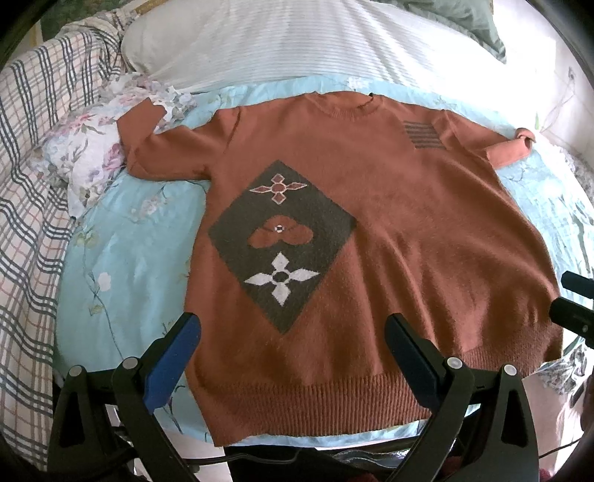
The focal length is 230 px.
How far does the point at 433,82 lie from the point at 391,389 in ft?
2.53

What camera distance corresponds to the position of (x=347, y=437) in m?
0.16

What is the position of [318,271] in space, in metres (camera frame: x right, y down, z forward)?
(0.027, 0.023, 0.233)

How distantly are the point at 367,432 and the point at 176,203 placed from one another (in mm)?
420

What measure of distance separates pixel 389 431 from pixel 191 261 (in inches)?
11.30

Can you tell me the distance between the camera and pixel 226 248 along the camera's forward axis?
10.22 inches

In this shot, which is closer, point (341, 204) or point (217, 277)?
point (217, 277)

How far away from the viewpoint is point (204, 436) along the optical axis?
16.4 cm

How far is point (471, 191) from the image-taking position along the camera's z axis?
0.896 ft

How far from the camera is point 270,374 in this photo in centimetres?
18.1

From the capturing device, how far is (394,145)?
0.35m

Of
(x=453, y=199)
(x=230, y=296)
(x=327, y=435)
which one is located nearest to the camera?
(x=327, y=435)

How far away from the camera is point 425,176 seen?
0.30 m

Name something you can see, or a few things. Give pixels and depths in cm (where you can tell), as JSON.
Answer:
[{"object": "plaid blanket", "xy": [33, 185]}, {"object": "white striped pillow", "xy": [297, 40]}, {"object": "crumpled floral cloth", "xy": [92, 148]}, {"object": "rust-orange knit sweater", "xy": [390, 230], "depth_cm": 26.0}, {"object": "light blue floral sheet", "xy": [130, 237], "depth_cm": 32.0}]

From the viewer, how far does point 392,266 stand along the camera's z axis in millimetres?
226

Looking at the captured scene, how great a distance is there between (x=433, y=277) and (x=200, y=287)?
0.26 metres

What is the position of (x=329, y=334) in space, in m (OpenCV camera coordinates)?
(0.033, 0.076, 0.194)

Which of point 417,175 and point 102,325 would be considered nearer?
point 102,325
